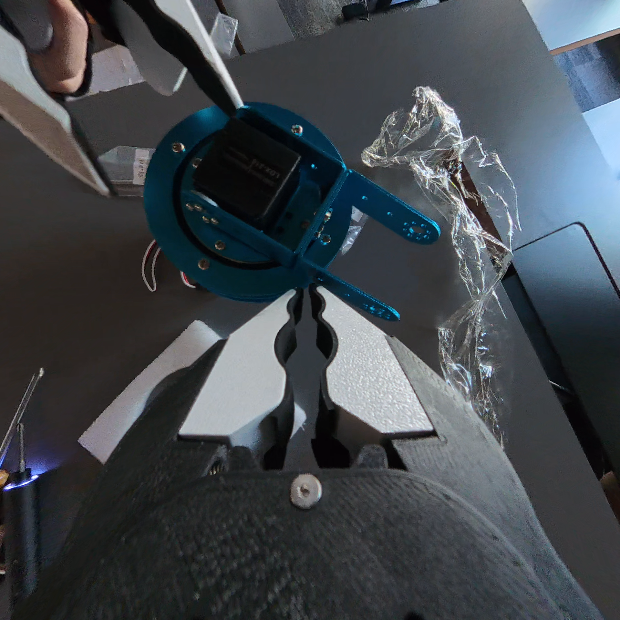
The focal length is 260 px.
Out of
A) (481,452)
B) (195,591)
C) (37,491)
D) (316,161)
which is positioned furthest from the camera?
(37,491)

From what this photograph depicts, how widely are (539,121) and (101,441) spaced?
0.497 m

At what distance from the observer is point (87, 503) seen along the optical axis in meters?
0.053

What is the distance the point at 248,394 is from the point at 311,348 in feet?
0.493

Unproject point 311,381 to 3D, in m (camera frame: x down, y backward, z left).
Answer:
(0.060, -0.220, -0.002)

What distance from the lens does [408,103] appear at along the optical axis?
0.259 m

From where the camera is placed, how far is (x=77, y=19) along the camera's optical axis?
137 mm

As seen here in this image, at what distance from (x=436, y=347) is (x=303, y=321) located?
12.3 centimetres

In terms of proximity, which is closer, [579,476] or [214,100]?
[214,100]

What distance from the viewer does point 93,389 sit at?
20.1cm

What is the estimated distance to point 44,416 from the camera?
7.67 inches

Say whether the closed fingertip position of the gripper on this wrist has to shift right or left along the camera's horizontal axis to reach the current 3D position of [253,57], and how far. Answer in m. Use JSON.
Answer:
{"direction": "left", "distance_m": 0.052}

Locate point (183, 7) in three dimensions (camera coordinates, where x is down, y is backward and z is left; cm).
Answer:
(-13.7, -11.8, 5.7)

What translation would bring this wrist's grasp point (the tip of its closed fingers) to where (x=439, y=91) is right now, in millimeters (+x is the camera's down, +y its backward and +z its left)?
(-209, -112, -133)

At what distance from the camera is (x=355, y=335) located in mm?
96

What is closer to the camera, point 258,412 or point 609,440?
point 258,412

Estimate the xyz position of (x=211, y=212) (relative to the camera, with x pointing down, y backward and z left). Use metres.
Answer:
(-0.048, -0.127, 0.048)

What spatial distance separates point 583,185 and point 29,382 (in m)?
0.537

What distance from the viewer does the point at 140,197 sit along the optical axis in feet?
0.722

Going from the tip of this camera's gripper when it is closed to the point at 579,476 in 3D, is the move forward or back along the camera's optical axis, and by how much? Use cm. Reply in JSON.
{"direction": "forward", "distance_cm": 8.4}

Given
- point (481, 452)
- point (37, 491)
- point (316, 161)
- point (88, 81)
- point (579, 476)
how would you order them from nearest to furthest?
1. point (481, 452)
2. point (316, 161)
3. point (88, 81)
4. point (37, 491)
5. point (579, 476)

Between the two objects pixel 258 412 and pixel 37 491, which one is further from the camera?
pixel 37 491

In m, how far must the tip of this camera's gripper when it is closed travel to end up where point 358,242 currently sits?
0.108

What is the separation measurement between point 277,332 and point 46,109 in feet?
0.380

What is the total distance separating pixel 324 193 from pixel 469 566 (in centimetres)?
15.0

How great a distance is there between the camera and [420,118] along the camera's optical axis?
0.210 metres

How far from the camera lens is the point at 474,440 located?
0.063 meters
